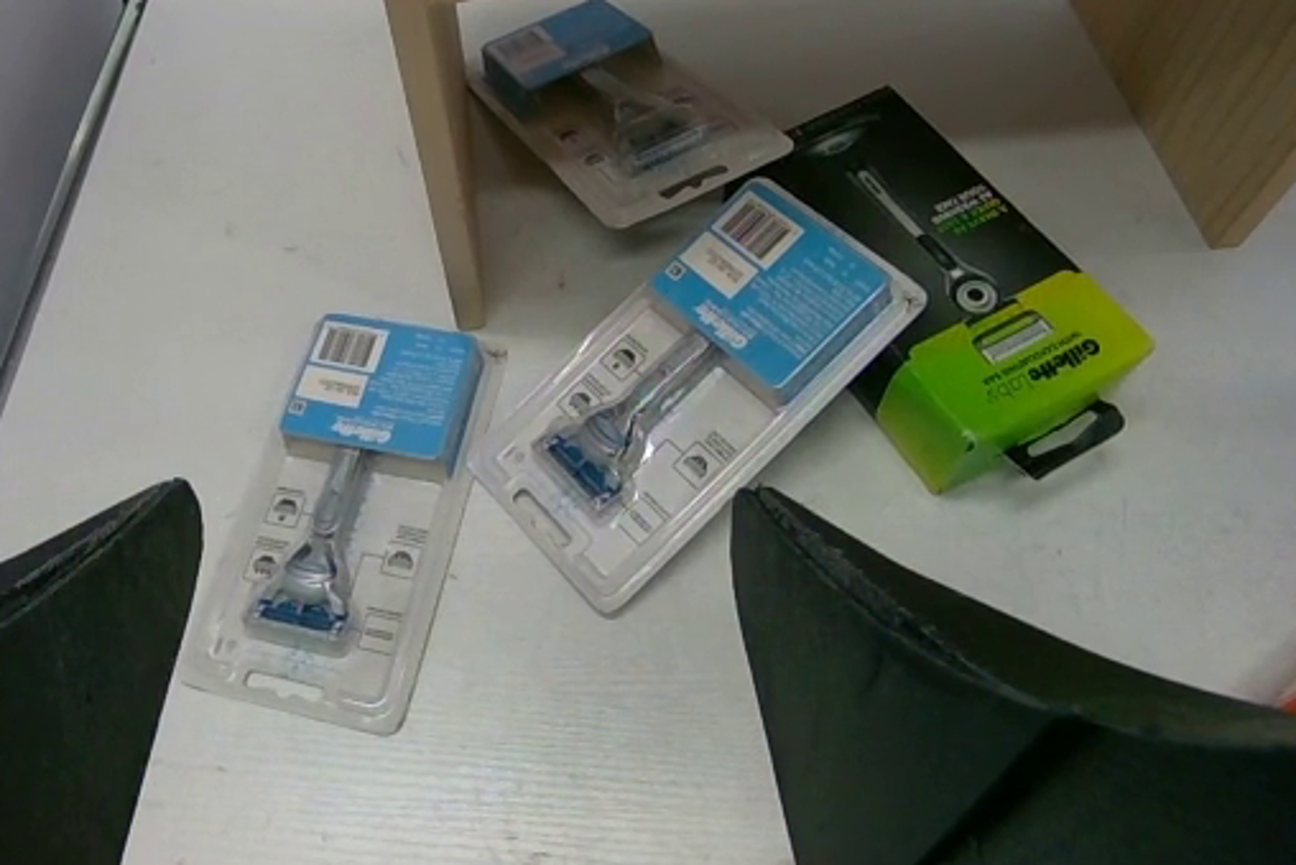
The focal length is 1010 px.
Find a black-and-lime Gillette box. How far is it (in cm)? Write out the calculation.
Pixel: (998, 376)
Edge pixels: (786, 158), (1080, 452)
Size in pixels = √((1080 - 786)² + (452 - 158)²) = 416 px
Actual size ≈ 18.6 cm
Depth = focal length × actual size / size in pixels = 1010 × 18.6 / 416 = 45.2 cm
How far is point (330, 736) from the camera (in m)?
0.42
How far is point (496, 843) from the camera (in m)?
0.39
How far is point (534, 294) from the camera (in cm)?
52.6
